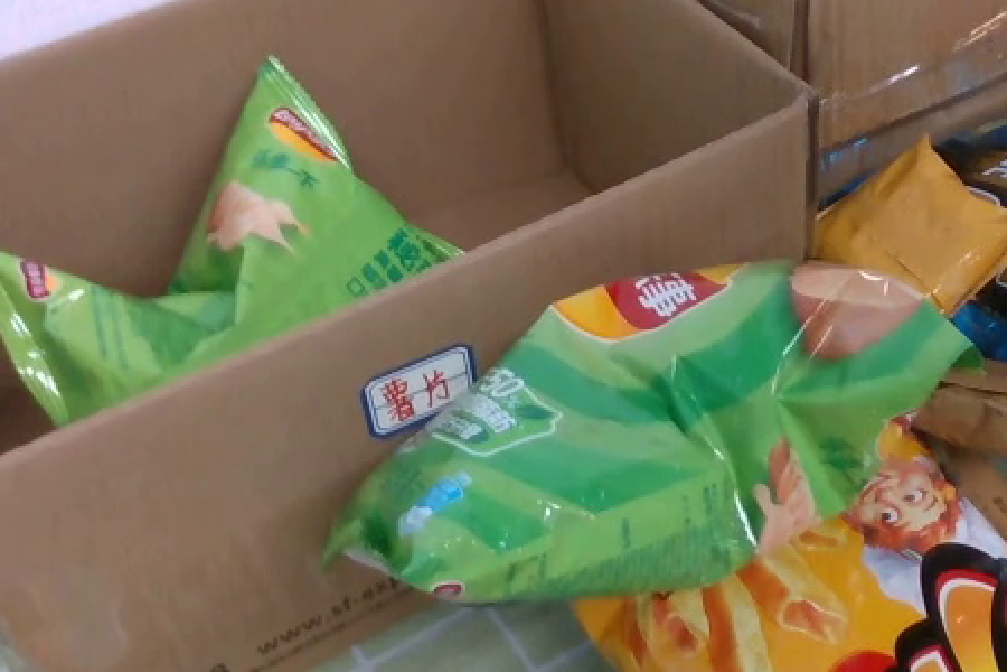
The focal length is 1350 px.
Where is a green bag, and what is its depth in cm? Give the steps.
Pixel: (676, 424)
Edge pixels: (630, 281), (669, 588)
Apparent size = sqrt((669 - 630)^2 + (588 - 281)^2) = 309 px
Real size: about 9.3 cm
Depth = focal length * real size / apparent size = 1350 * 9.3 / 309 = 40.6 cm
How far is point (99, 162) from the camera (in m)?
0.556
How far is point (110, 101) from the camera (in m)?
0.544
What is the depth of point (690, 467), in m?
0.370
